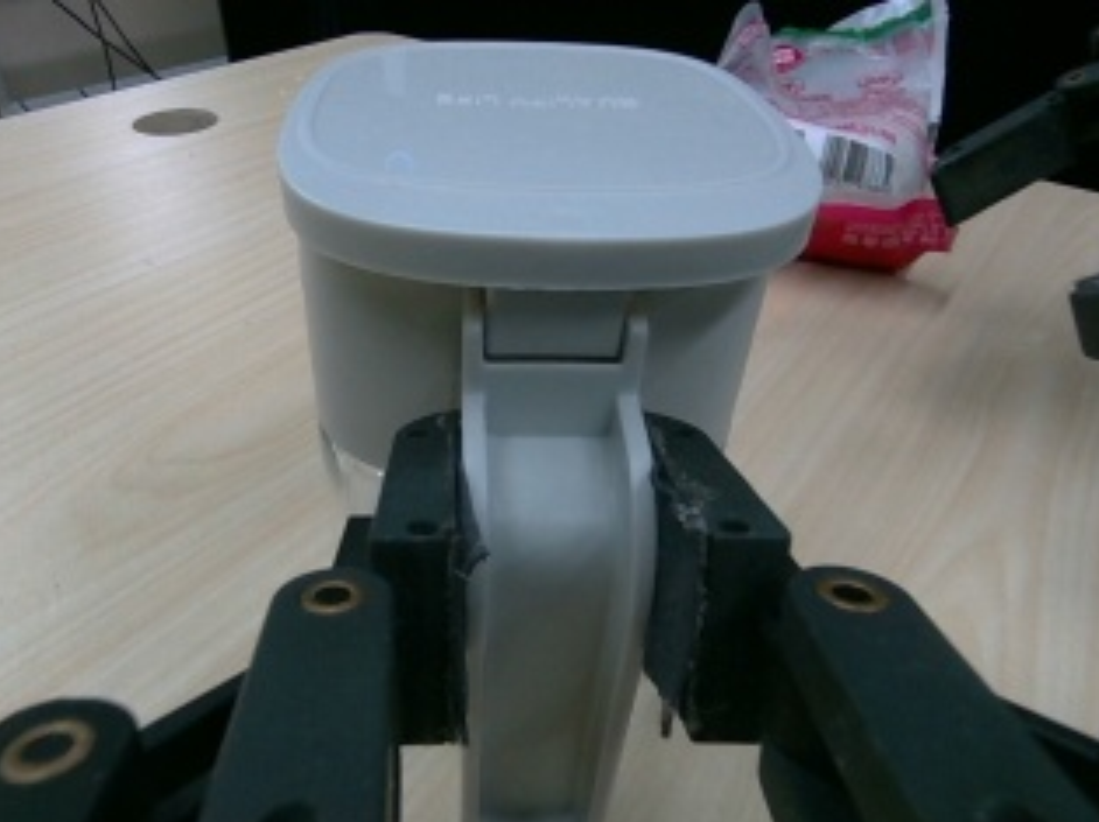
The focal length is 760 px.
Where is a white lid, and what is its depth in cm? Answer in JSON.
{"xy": [495, 166], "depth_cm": 9.1}
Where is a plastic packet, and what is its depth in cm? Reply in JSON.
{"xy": [852, 78], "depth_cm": 37.2}
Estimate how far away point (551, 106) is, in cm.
10.6
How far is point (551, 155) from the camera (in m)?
0.093
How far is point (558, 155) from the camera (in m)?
0.093
